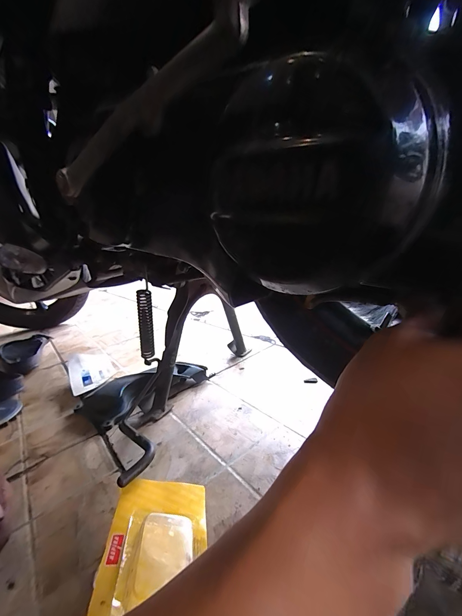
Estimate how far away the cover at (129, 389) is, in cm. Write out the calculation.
Edges: (91, 424), (204, 366)
True span ~ 23.7 cm
Span in pixels = sqrt((204 - 91)**2 + (424 - 366)**2) = 127 px
Focal length ~ 280 px
Distance from the camera = focal length * true span / span in pixels = 280 * 23.7 / 127 = 52.3 cm
